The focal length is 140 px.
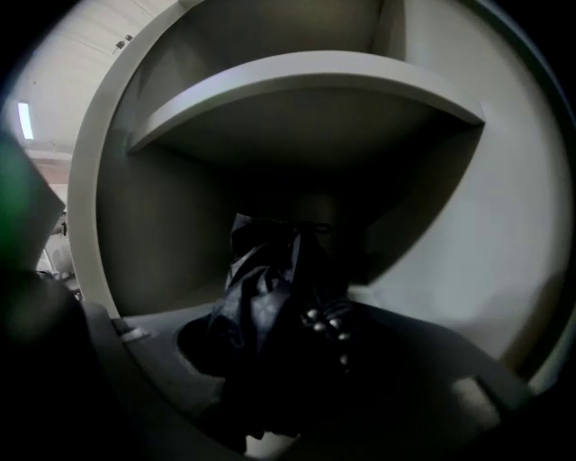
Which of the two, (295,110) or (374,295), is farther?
(374,295)

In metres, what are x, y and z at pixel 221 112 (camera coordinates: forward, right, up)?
(0.087, -0.057, 0.099)

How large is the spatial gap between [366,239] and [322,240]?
14.1 centimetres

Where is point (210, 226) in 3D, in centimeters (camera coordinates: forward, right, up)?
(20.8, -13.1, 0.6)

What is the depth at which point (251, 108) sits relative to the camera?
3.43 inches

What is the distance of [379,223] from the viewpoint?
0.210 meters

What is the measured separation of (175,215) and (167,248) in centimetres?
4.3

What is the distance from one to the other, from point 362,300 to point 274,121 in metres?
0.264

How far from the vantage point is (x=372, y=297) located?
7.53 inches

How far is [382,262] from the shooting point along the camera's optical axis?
188mm

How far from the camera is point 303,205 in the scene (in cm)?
39.1

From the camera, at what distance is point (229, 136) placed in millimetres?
123

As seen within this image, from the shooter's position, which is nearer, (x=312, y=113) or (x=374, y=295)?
(x=312, y=113)

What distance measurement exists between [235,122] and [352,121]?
0.107m

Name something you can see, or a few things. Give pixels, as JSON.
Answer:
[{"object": "folded dark umbrella", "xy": [256, 288]}, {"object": "shelf", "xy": [306, 81]}]

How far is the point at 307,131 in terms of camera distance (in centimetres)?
11.8

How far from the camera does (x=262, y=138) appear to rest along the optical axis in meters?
0.131

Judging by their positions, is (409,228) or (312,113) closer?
(312,113)
